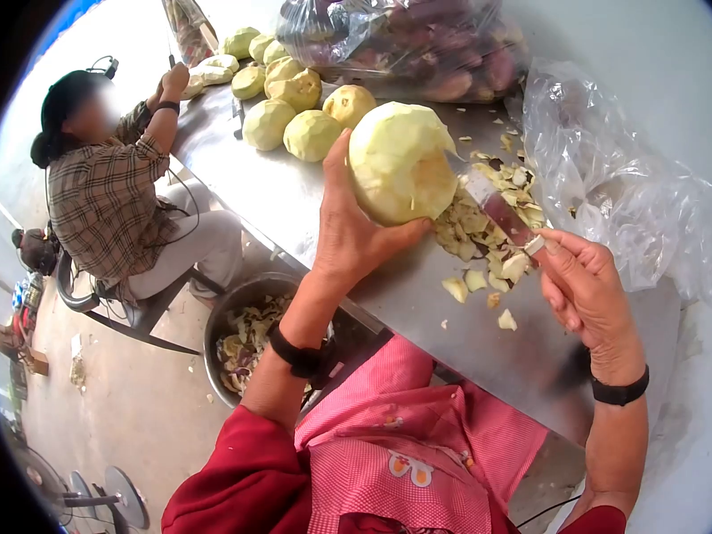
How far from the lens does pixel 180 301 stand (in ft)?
4.165

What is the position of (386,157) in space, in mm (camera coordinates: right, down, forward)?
(24, -94, 221)

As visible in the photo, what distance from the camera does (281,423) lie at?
27.4cm

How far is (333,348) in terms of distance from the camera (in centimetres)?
32.2

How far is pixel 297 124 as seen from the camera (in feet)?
1.183

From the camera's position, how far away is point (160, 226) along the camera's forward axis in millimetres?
725

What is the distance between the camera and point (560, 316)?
0.196 meters

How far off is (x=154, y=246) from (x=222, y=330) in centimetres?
52.0

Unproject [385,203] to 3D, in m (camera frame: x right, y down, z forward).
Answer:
(0.026, -0.058, 0.244)

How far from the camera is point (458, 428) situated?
40.7 centimetres

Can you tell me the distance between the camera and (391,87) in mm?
401

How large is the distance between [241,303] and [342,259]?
975mm

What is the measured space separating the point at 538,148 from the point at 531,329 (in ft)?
0.850

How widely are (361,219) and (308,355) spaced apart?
154mm

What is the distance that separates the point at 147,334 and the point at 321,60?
105.9cm

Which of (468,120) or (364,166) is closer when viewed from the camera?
(364,166)

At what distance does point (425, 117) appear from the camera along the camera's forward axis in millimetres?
218

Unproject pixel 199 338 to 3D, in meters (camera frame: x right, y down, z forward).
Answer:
(-0.772, 0.337, 1.151)

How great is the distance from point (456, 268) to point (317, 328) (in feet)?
0.545
